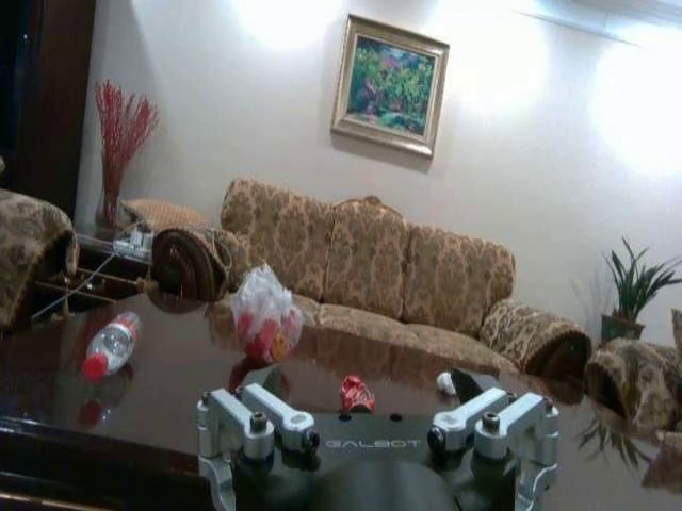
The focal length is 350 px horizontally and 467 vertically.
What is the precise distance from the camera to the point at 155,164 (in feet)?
8.262

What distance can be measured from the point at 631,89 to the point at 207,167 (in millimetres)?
3215

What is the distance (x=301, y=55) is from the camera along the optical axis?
2529 millimetres

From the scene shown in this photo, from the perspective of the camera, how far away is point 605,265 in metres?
2.683

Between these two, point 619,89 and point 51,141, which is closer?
point 51,141

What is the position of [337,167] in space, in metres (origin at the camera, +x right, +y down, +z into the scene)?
(-0.057, -0.519, 2.583)

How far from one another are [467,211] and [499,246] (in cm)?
36.5

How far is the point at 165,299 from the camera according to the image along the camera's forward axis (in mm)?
1205

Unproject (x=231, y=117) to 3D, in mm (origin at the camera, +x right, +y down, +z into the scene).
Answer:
(-828, -784, 2530)

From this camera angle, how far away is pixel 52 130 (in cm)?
223.5

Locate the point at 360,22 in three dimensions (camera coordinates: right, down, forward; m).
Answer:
(0.114, -1.295, 2.510)

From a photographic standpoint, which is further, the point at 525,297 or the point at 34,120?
the point at 525,297

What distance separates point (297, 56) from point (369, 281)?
1.344 m

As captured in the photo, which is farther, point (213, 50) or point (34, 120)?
point (213, 50)

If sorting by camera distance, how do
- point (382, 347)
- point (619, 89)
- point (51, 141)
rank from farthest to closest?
point (619, 89) → point (51, 141) → point (382, 347)

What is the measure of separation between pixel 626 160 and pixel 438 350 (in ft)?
6.941

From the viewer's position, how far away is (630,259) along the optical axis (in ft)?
8.801

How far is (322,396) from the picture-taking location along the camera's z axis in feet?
2.480

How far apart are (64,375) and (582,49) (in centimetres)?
329.9

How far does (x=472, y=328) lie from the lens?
2272 mm

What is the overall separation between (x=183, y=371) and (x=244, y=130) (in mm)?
2059

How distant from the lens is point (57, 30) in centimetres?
215.8

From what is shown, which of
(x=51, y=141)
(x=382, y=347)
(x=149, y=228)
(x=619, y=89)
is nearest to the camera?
(x=382, y=347)
